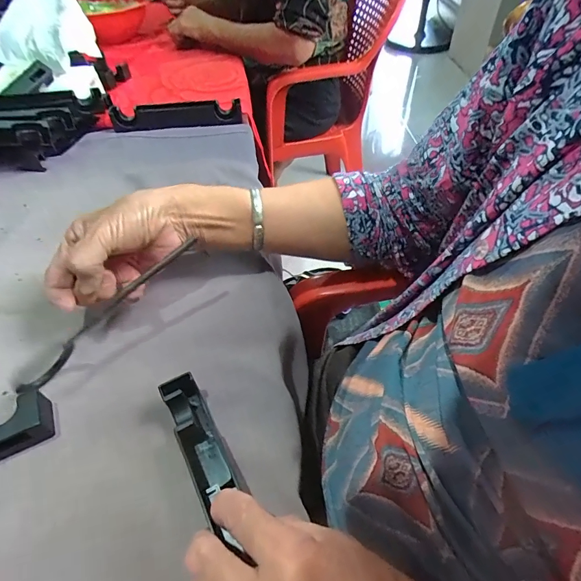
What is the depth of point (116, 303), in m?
0.289
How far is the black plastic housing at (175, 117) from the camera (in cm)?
55.9
